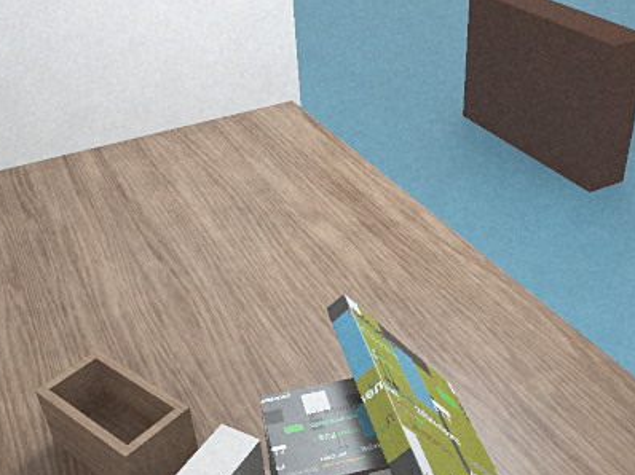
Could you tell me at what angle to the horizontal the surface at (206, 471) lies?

Around 0 degrees

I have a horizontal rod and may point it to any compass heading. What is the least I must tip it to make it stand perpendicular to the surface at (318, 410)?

Around 90 degrees

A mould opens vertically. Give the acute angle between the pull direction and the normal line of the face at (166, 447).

Around 90 degrees

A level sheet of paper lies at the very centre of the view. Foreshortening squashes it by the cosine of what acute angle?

Around 57 degrees

